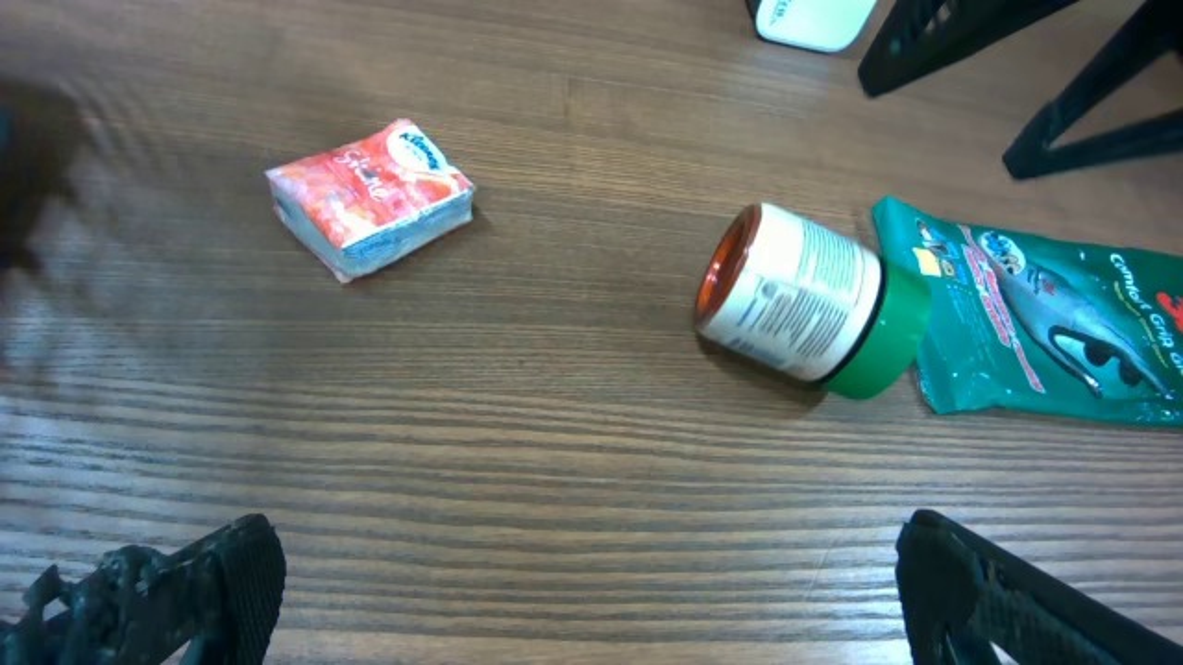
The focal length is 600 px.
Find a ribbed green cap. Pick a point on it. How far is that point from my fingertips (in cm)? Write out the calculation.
Where the fingertips would meet: pixel (587, 546), depth ≈ 9.5 cm
Ribbed green cap: pixel (884, 353), depth ≈ 25.6 cm
Forward = object depth - fingertip depth = 25.6 - 9.5 = 16.1 cm
Right of the fingertips ≈ 12.5 cm
Down from the fingertips ≈ -2.5 cm
Distance = sqrt(forward^2 + right^2 + down^2) = sqrt(16.1^2 + 12.5^2 + (-2.5)^2) = 20.5 cm
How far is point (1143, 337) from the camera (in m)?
0.37
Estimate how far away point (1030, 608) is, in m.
0.07
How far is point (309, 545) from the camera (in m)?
0.20
